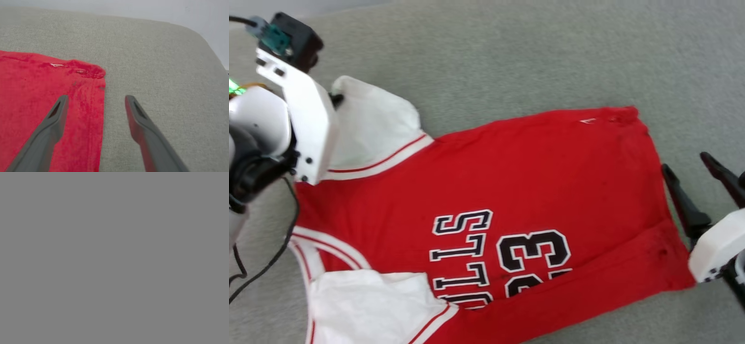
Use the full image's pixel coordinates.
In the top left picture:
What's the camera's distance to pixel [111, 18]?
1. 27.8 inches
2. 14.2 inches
2

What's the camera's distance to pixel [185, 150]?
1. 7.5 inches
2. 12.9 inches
1

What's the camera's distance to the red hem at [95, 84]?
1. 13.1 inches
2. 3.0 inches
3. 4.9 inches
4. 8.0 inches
4

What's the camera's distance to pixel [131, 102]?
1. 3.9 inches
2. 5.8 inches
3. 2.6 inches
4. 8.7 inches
1

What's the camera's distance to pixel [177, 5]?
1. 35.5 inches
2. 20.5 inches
2

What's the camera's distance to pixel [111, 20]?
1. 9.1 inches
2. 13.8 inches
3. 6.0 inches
2

